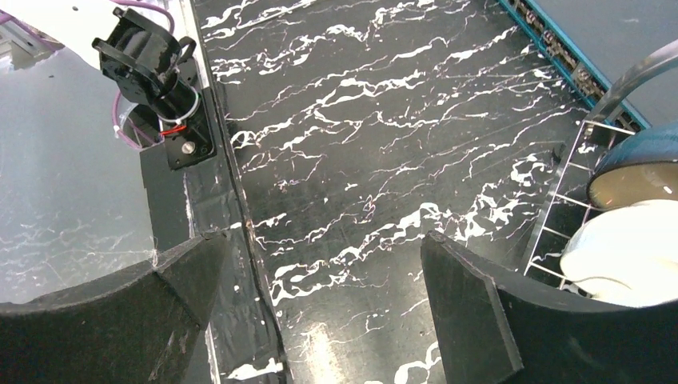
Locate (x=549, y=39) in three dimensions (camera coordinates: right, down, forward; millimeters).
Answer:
(262, -195, 428)

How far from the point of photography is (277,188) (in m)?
0.445

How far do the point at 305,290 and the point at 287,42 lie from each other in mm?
379

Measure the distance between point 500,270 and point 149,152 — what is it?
52.5cm

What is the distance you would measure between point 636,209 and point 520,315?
0.855 ft

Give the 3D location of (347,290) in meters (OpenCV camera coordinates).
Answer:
(0.009, 0.105, 0.383)

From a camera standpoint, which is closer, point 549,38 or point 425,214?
point 425,214

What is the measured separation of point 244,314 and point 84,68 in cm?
53.4

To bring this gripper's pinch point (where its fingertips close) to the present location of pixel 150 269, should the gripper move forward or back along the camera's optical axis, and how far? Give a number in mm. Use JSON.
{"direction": "back", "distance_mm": 54}

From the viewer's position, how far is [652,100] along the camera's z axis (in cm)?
36.2

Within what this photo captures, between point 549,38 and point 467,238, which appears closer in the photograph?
point 467,238

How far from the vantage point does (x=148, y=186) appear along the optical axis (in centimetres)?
48.0

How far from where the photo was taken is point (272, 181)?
1.478ft

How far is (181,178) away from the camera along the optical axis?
47.5 cm

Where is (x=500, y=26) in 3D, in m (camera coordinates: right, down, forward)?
(0.225, -0.236, 0.482)

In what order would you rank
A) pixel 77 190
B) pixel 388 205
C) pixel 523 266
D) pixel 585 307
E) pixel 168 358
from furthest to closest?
pixel 77 190 > pixel 388 205 > pixel 523 266 > pixel 168 358 > pixel 585 307

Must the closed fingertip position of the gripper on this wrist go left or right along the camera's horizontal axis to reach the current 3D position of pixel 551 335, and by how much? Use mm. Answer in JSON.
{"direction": "right", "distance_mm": 45}

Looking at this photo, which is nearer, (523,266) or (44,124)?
(523,266)

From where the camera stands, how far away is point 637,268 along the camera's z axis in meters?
0.233

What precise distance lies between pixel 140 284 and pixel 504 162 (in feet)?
1.343

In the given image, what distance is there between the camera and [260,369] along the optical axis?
0.369 m

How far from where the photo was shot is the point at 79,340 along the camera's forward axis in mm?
65

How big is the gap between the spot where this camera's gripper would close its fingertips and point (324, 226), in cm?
26.7

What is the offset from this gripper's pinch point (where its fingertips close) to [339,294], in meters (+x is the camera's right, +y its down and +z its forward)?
(0.008, 0.092, 0.234)

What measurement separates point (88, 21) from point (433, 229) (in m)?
0.442

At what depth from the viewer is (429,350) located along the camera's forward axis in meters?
0.347

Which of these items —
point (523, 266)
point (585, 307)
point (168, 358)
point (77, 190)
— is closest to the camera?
point (585, 307)
